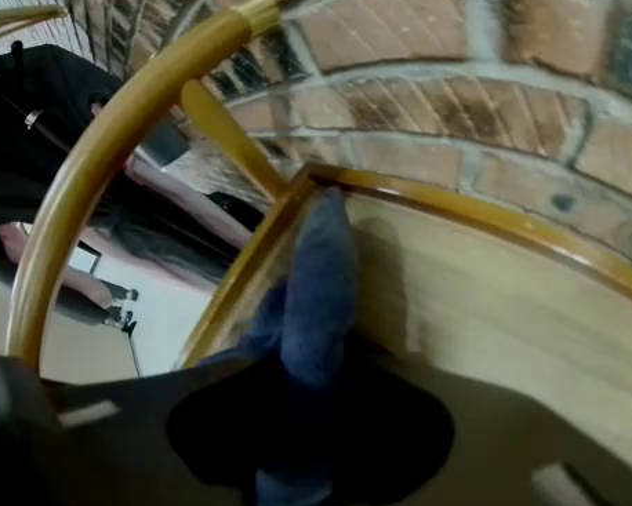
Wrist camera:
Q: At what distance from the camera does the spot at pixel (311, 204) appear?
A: 0.162 m
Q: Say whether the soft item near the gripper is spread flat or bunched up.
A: bunched up
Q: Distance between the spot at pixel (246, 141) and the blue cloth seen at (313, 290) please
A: 0.107 m
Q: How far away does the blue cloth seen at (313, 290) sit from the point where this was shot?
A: 0.087 m
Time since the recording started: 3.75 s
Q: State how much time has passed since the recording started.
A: 3.75 s
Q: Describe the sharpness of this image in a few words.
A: somewhat soft and blurry
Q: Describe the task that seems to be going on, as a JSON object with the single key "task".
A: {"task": "handling a piece of fabric at the corner of a wood-framed surface"}
